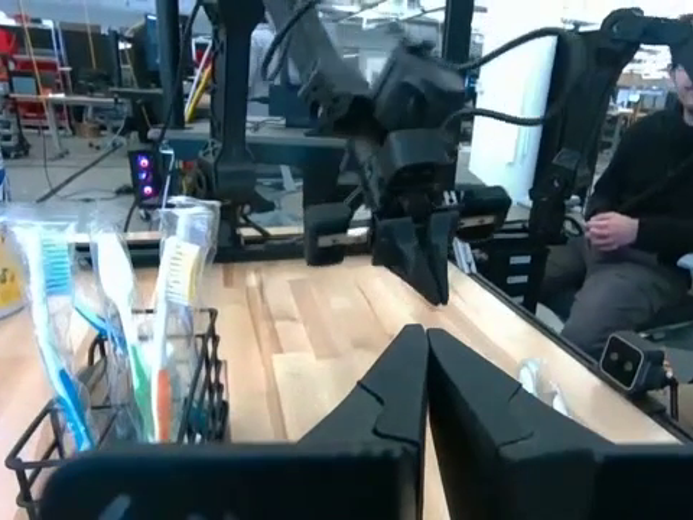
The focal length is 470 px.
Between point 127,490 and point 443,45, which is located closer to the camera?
point 127,490

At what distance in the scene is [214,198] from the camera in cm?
68.1

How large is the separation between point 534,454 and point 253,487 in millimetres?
32

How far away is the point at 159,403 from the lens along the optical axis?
0.845ft

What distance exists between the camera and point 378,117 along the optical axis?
430 mm

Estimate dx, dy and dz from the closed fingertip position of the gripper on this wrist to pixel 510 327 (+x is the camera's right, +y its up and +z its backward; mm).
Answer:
(185, -63, -457)

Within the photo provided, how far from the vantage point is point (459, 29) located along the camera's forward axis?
670 mm

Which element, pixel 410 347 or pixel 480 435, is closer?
pixel 480 435

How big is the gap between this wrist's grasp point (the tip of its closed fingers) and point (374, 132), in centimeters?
36.2

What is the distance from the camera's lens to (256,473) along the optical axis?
3.5 cm

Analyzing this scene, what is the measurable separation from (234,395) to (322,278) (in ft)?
0.93

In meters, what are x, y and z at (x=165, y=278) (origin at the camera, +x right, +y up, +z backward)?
(-0.100, -0.010, -0.266)

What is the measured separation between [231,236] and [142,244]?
4.99 inches

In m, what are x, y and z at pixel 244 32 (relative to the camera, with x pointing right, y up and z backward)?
(-0.125, 0.282, -0.591)

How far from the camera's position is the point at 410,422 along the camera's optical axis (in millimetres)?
62

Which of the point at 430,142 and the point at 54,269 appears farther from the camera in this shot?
the point at 430,142

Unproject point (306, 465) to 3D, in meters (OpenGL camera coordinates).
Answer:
(-0.003, -0.015, -0.035)

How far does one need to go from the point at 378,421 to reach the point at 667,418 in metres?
0.47

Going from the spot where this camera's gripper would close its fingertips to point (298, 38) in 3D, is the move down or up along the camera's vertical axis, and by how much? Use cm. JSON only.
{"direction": "up", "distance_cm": 25.1}

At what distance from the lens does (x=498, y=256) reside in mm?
890

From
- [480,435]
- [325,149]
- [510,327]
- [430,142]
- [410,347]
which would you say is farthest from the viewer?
[325,149]

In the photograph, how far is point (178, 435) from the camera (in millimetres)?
236

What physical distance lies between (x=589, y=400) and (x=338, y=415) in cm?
44.8

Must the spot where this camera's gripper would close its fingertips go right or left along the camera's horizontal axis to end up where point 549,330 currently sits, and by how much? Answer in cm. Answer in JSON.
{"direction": "right", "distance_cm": 23.1}

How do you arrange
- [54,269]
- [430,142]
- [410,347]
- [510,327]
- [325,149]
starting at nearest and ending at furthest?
[410,347], [54,269], [430,142], [510,327], [325,149]

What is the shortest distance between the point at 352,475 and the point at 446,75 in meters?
0.42

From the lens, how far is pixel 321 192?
1223mm
